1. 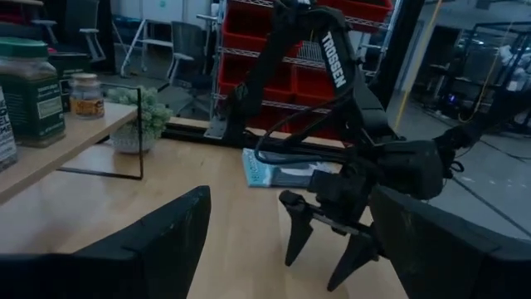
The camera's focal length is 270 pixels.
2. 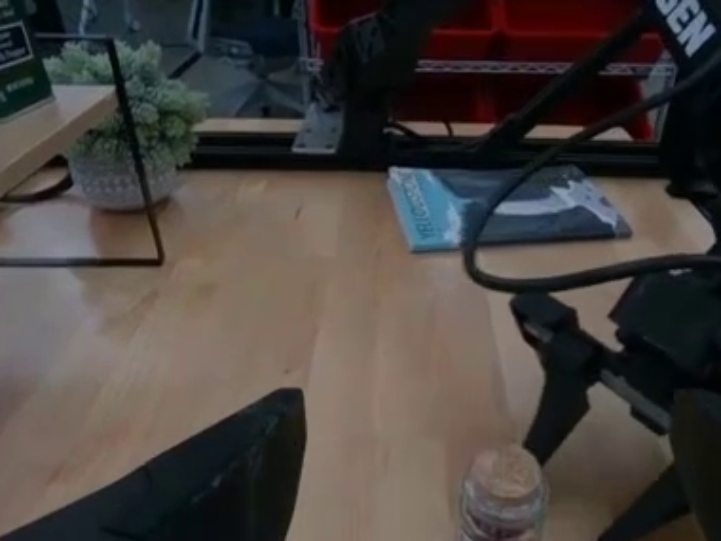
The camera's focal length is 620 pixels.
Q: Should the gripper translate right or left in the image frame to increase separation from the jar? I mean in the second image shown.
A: left
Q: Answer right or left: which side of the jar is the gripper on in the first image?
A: right
